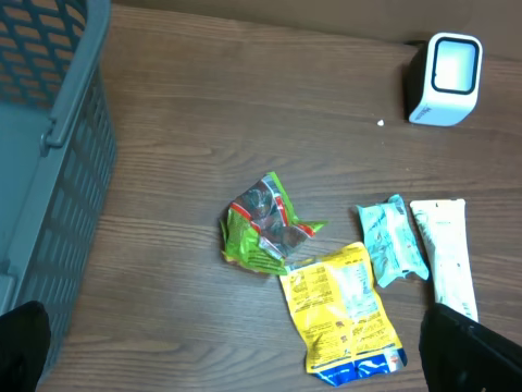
The printed packet located at (265, 232) is located 38.3 cm from the end effector's fingertips.
